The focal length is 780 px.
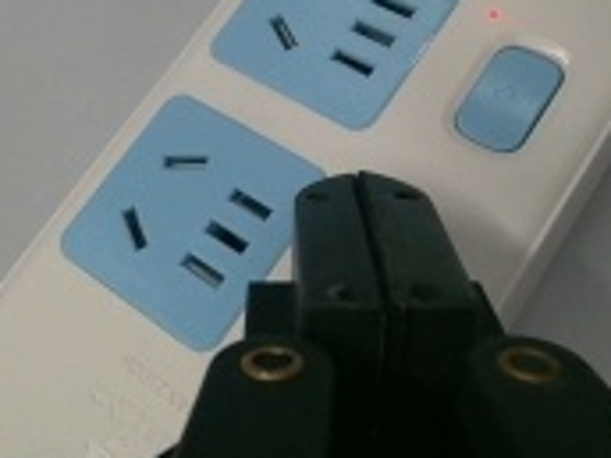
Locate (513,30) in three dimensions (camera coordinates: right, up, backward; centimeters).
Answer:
(3.3, 3.2, -12.3)

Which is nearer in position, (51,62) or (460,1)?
(460,1)

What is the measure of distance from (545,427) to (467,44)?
0.076 metres

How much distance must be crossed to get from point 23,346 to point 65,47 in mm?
86

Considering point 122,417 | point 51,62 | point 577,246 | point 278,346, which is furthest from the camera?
point 51,62

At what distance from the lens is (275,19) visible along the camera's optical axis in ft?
0.437

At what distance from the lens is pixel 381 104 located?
12.3 cm

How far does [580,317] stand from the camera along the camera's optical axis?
0.438 feet

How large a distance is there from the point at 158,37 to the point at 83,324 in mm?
81

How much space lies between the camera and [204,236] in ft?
0.398

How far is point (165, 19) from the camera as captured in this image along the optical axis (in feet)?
0.578

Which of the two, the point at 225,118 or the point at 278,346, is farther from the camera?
the point at 225,118

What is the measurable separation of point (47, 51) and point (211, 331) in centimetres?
10.0

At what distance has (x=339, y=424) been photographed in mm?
77

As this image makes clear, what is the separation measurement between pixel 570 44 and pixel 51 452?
3.95 inches

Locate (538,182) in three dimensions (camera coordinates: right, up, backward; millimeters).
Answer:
(34, 7, -114)

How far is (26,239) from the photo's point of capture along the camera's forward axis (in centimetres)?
16.3

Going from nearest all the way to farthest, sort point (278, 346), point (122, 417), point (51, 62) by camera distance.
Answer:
point (278, 346)
point (122, 417)
point (51, 62)

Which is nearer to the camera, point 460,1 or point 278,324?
point 278,324

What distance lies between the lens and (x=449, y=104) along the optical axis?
0.121m

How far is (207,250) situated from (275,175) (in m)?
0.016

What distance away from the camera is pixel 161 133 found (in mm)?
130

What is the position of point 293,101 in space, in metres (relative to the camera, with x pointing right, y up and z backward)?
(-0.002, 0.021, -0.127)
